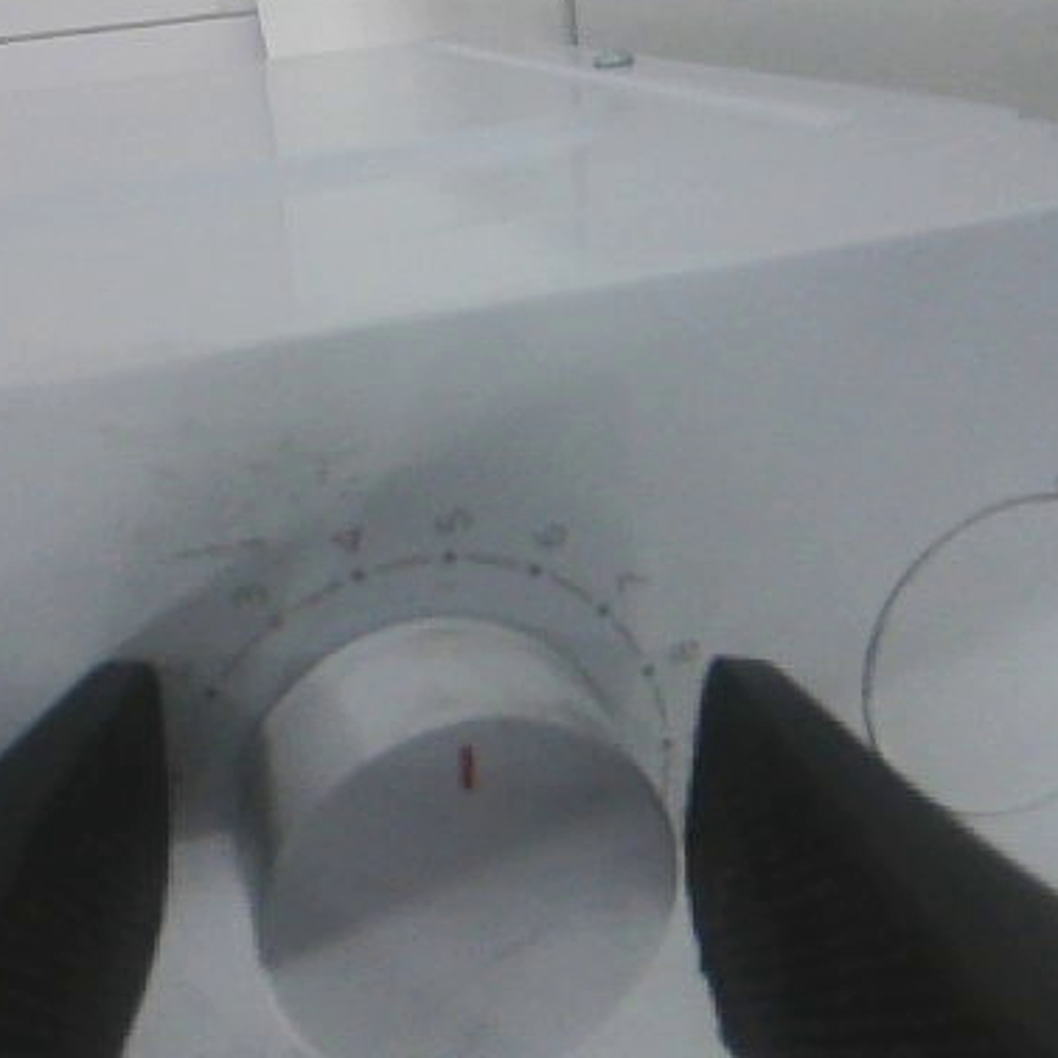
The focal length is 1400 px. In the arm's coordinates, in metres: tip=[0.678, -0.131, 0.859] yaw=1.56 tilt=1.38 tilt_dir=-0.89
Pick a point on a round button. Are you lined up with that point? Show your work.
Round button: pixel (464, 902)
Where the gripper would land if it went straight down: (416, 763)
Gap right in the image ~ 0.012 m
Gap up in the image ~ -0.001 m
Image right, in the arm's axes = (cos(yaw), sin(yaw)) = (cos(1.56), sin(1.56)) = (0.011, 1.000)
Image up, in the arm's axes = (-sin(yaw), cos(yaw)) = (-1.000, 0.011)
Move = gap right * image right + gap up * image up = 0.012 * (0.011, 1.000) + (-0.001) * (-1.000, 0.011) = (0.001, 0.012) m
Goal = tip + move = (0.678, -0.131) + (0.001, 0.012) = (0.679, -0.119) m
Length of the move = sqrt(0.001**2 + 0.012**2) = 0.012 m
Lined up (within 0.02 m)? 0.012 < 0.02, so yes
